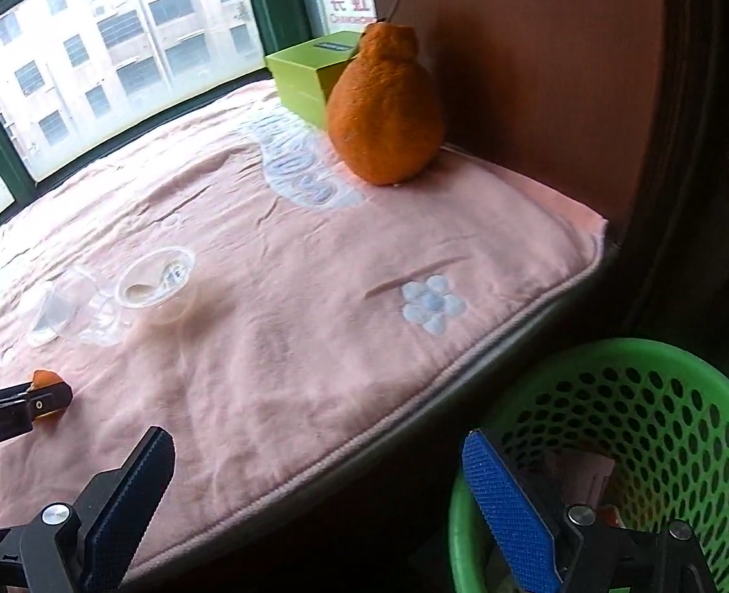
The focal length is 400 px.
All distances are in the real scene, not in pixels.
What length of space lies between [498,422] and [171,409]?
0.217 meters

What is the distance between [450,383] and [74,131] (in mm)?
818

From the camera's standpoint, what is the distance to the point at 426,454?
23.9cm

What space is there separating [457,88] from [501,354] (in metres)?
0.252

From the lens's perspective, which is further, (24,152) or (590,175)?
(24,152)

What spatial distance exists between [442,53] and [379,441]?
0.333 m

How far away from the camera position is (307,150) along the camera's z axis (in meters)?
0.430

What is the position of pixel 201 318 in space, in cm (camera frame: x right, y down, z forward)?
(-11.7, 1.5, 26.7)

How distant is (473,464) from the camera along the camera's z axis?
10.6 centimetres

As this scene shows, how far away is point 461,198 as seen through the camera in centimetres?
31.8

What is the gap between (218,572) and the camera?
0.178 m

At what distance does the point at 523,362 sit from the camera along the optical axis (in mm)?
258

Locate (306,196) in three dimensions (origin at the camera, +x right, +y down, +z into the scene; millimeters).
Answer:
(-53, -94, 362)

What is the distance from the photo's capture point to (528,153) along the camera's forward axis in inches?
12.04

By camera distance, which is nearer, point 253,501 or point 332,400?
point 253,501

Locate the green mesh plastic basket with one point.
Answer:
[701,423]

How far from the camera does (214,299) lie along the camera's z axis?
279 millimetres

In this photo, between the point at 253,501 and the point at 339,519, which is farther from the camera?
the point at 339,519
